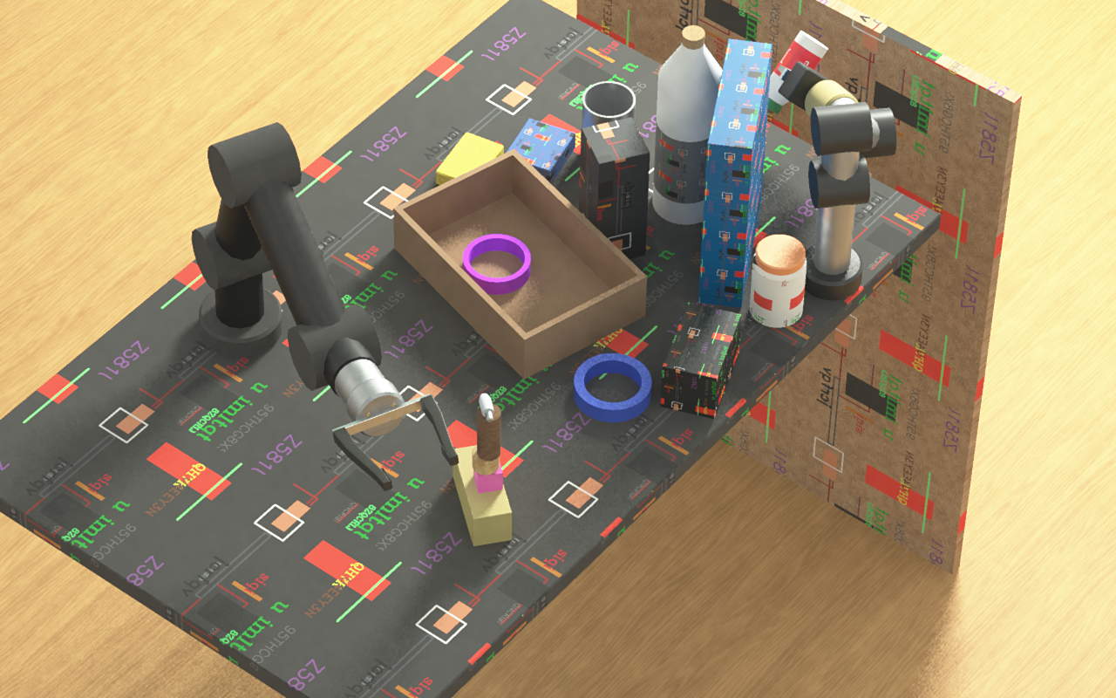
Taking depth into account, the box at (x=700, y=360) and the bottle at (x=684, y=128) are 0.35 m apart.
Relative to the camera, point (x=1046, y=673) sits at a depth of 6.21 m.
The range from the camera to the bottle at (x=684, y=128) is 5.48 m.
In camera coordinates, the box at (x=700, y=360) has a depth of 5.32 m.
Along the camera's viewing axis, the block at (x=481, y=507) is 5.17 m out.
The distance from the camera to point (x=1013, y=485) is 6.47 m.
By my estimate, point (x=814, y=352) is 6.24 m from the camera.
